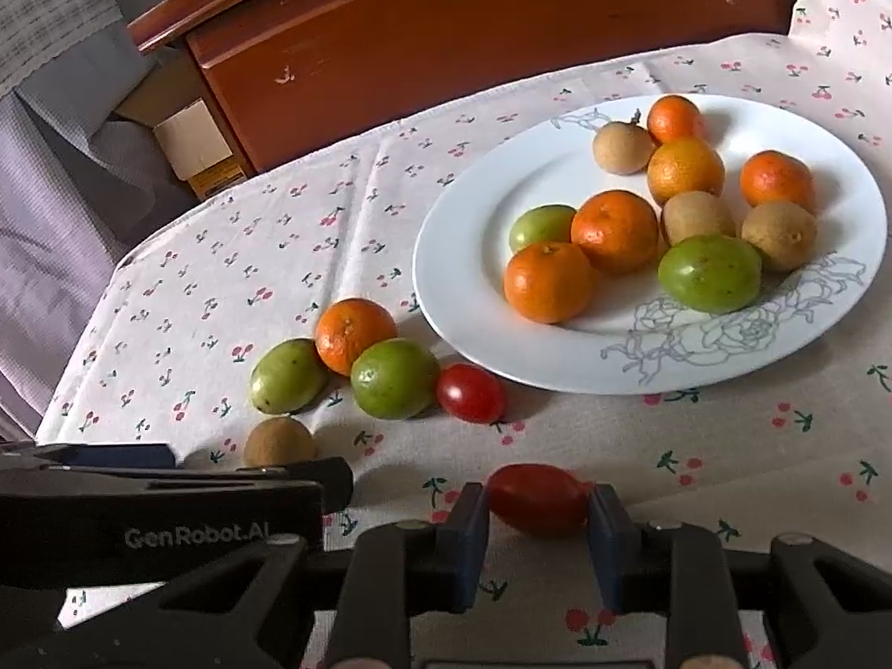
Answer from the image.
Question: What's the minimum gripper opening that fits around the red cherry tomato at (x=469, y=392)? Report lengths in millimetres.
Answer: 18 mm

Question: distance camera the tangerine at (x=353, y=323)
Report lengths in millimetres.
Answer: 225 mm

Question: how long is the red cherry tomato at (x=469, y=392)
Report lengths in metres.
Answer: 0.025 m

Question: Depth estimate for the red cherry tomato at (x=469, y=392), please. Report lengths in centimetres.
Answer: 19.8 cm

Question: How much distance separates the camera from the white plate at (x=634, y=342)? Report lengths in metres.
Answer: 0.200 m

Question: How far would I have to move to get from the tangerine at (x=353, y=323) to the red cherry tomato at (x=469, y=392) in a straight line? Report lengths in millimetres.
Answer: 61 mm

